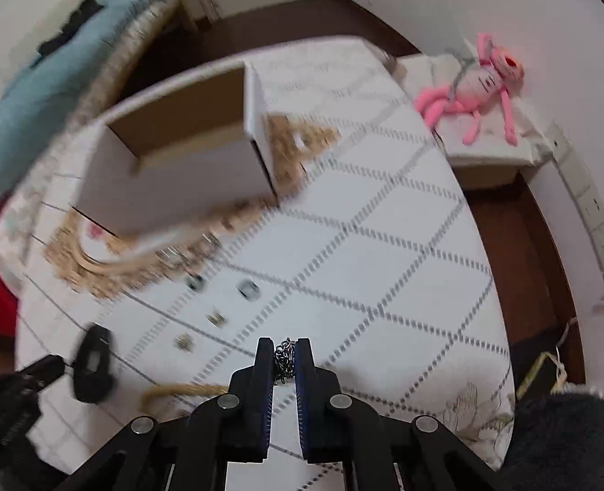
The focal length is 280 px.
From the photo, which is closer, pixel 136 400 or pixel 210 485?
pixel 210 485

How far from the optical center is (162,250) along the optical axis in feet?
0.757

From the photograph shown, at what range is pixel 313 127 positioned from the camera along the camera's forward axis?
264 mm

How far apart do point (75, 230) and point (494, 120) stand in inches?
35.46

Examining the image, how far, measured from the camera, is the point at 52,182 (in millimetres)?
333

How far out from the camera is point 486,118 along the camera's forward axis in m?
0.567

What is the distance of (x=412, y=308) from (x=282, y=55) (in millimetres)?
373

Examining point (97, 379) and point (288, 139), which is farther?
point (288, 139)

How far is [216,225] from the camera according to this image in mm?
232

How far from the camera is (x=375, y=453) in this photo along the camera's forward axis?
0.167ft

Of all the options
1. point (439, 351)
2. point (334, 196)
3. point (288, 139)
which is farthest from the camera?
point (288, 139)

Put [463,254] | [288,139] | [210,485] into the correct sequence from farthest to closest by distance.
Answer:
[288,139], [463,254], [210,485]

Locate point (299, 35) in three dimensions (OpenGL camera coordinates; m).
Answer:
(0.010, 1.169, -1.225)

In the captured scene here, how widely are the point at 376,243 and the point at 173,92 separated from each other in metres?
0.242

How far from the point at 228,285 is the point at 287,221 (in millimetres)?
68

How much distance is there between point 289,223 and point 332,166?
67 mm

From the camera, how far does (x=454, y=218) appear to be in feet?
0.670

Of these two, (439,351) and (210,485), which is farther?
(439,351)

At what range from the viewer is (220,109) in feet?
0.873

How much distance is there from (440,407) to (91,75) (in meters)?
0.926

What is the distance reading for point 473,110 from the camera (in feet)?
1.918

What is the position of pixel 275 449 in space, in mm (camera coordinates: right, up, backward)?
(-16, -138, -153)

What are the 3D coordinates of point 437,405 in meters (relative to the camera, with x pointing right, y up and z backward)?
(0.095, -0.105, -0.151)
